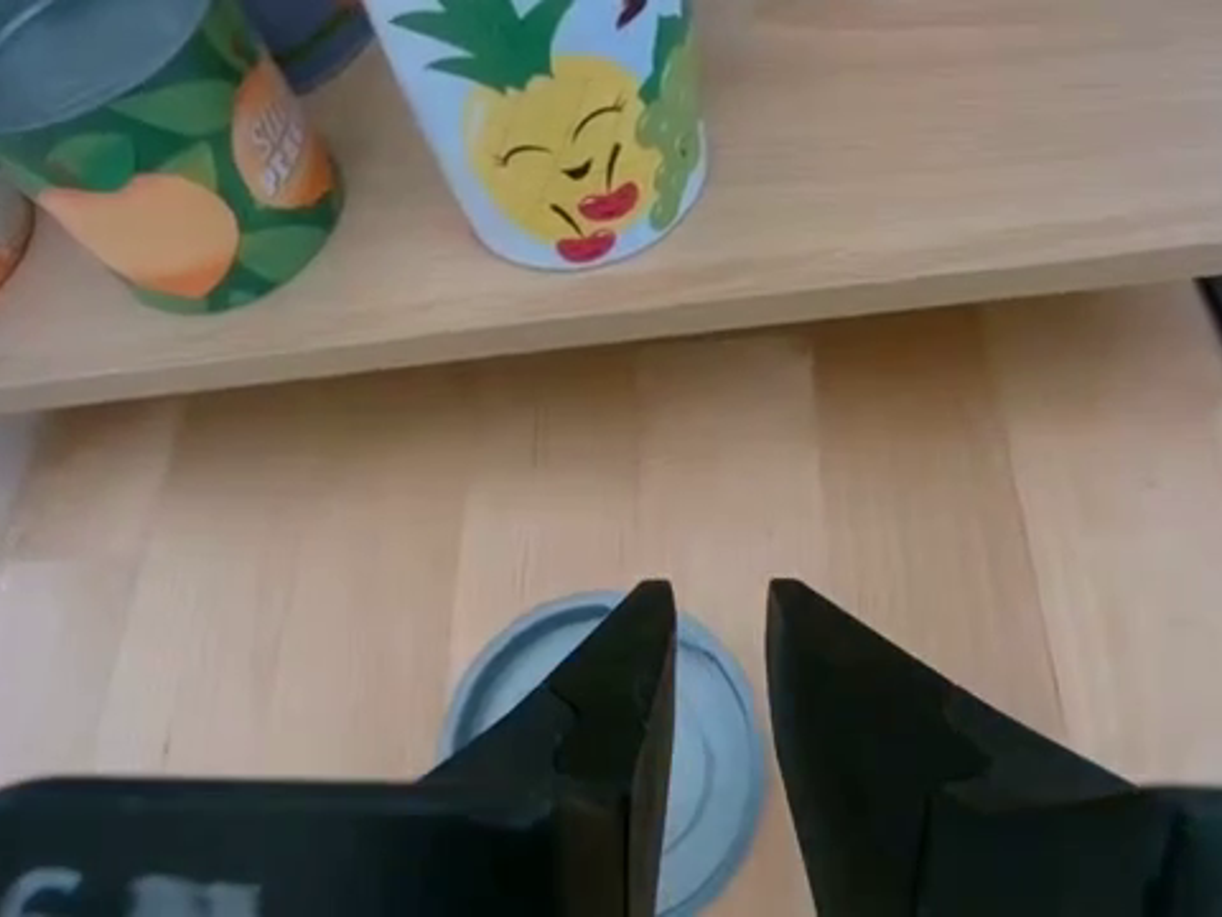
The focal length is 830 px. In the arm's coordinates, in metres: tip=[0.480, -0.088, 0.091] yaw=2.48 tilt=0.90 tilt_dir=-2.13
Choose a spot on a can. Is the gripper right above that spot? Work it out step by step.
Can: pixel (548, 85)
Going straight down, the gripper lands at: (730, 729)
Offset right in the image ≈ -0.024 m
Offset up in the image ≈ 0.096 m
Image right, in the arm's axes = (cos(yaw), sin(yaw)) = (cos(2.48), sin(2.48)) = (-0.789, 0.614)
Image up, in the arm's axes = (-sin(yaw), cos(yaw)) = (-0.614, -0.789)
Move = offset right * image right + offset up * image up = -0.024 * (-0.789, 0.614) + 0.096 * (-0.614, -0.789) = (-0.040, -0.090) m
Target = tip + move = (0.480, -0.088) + (-0.040, -0.090) = (0.440, -0.178) m
Length of the move = sqrt((-0.040)^2 + (-0.090)^2) = 0.098 m
Lined up (within 0.02 m)? 0.098 >= 0.02, so no
